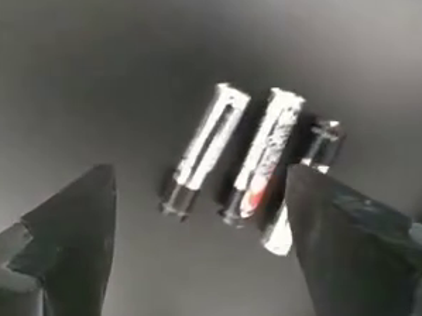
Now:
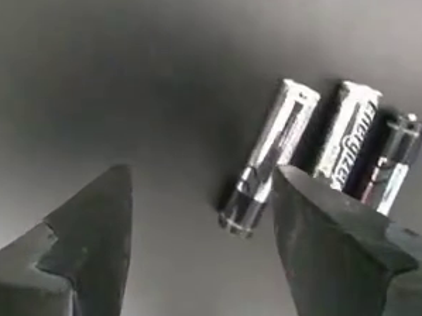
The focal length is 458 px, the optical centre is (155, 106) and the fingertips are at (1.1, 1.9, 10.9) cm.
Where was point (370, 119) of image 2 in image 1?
[292, 122]
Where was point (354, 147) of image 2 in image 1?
[277, 146]
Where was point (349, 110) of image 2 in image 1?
[274, 114]
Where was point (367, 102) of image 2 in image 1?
[291, 107]
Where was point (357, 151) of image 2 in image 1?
[280, 150]
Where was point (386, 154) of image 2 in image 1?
[307, 155]
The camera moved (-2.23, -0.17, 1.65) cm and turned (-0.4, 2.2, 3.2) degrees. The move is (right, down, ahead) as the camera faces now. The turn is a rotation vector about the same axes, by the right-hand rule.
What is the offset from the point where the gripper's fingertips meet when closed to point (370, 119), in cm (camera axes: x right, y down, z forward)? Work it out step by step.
Same point in image 1: (292, 122)
Lens distortion: small
Corrected for the turn = (292, 122) rotated by (0.4, -2.2, -3.2) degrees = (274, 112)
Disparity in x = 274 − 370 = -96 px
Pixels from centre = 274 − 155 = 119 px
Depth = (focal length × move right − pixels from centre × move ahead) ÷ disparity = (458 × (-2.23) − 119 × 1.65) ÷ (-96) = (-1021.34 − 196.35) ÷ (-96) = -1217.69 ÷ (-96) = 12.7 cm
Right of the camera = (x − centre x) × depth ÷ focal length = (370 − 155) × 12.7 ÷ 458 = 6.0 cm
Down from the camera = (y − centre y) × depth ÷ focal length = (119 − 106) × 12.7 ÷ 458 = 0.4 cm
From the fingertips = (right, down, depth) − fingertips = (6.0, 0.4, 12.7) − (1.1, 1.9, 10.9) = (4.9, -1.5, 1.8) cm
Between the fingers? no
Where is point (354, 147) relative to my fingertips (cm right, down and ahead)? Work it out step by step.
Same point in image 1: (277, 146)
Lens distortion: small
Corrected for the turn = (277, 146) rotated by (0.4, -2.2, -3.2) degrees = (260, 136)
Disparity in x = 260 − 354 = -94 px
Pixels from centre = 260 − 155 = 105 px
Depth = (focal length × move right − pixels from centre × move ahead) ÷ disparity = (458 × (-2.23) − 105 × 1.65) ÷ (-94) = (-1021.34 − 173.25) ÷ (-94) = -1194.59 ÷ (-94) = 12.7 cm
Right of the camera = (x − centre x) × depth ÷ focal length = (354 − 155) × 12.7 ÷ 458 = 5.5 cm
Down from the camera = (y − centre y) × depth ÷ focal length = (147 − 106) × 12.7 ÷ 458 = 1.1 cm
From the fingertips = (right, down, depth) − fingertips = (5.5, 1.1, 12.7) − (1.1, 1.9, 10.9) = (4.4, -0.8, 1.8) cm
Between the fingers? no
